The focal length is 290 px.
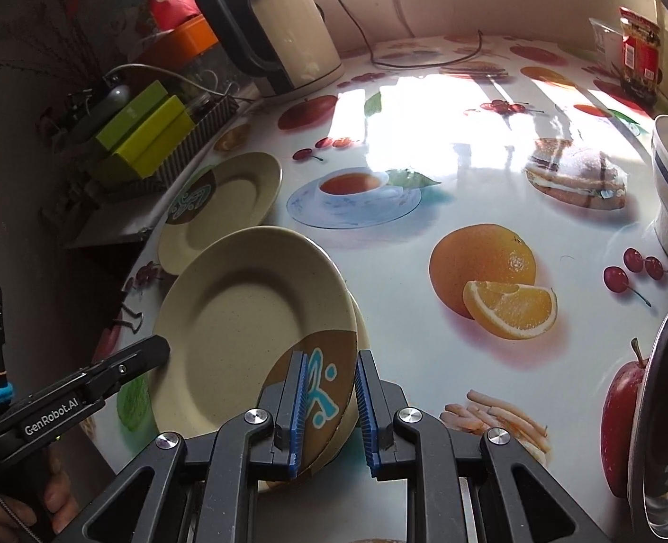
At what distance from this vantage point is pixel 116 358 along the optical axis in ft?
0.413

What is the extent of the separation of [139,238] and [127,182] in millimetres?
149

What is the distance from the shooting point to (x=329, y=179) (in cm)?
23.7

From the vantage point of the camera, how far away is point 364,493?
0.361 ft

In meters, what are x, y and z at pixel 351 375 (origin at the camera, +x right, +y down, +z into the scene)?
(0.007, 0.040, 0.106)

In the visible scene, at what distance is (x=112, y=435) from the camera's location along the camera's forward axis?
18.0 cm

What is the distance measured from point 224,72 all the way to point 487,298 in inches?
25.16

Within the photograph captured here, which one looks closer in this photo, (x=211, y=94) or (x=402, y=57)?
(x=402, y=57)

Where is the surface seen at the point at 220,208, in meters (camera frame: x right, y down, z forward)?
(-0.109, -0.061, 0.262)

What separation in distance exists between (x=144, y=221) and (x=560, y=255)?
47.4 centimetres

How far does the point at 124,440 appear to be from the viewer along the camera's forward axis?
173 mm

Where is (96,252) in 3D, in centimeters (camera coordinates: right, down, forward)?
(-79.5, -7.4, 73.8)

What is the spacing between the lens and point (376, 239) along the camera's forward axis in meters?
0.187

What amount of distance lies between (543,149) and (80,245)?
2.933 feet

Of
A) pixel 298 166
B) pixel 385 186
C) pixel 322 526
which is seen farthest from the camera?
pixel 298 166

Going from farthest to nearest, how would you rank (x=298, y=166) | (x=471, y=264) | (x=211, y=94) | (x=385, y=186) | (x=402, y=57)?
(x=211, y=94) → (x=402, y=57) → (x=298, y=166) → (x=385, y=186) → (x=471, y=264)

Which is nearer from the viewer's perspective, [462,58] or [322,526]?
[322,526]

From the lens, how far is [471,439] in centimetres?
6.8

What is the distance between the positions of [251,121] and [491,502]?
1.531 ft

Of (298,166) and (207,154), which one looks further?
(207,154)

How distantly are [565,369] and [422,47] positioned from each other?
0.502 meters

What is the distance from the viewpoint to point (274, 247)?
0.502 feet

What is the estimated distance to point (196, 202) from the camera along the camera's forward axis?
0.930ft
